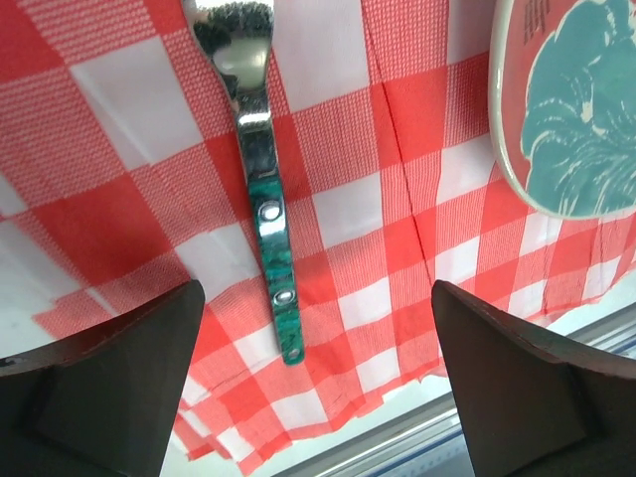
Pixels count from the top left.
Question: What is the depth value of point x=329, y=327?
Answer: Around 20.1 centimeters.

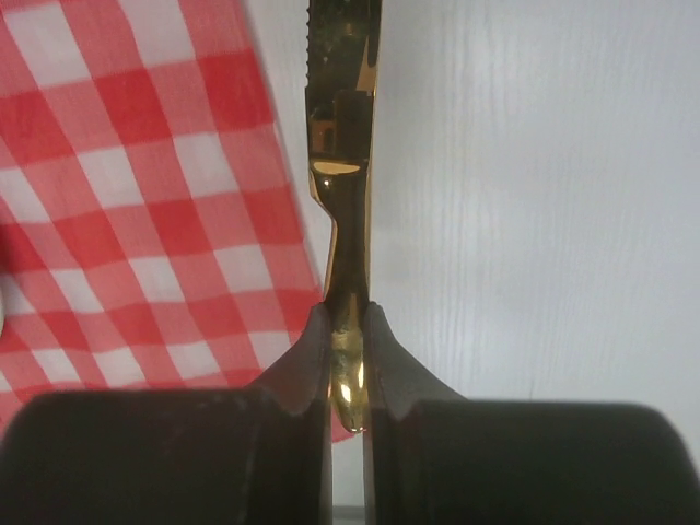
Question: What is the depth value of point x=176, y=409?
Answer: Around 3.4 centimeters.

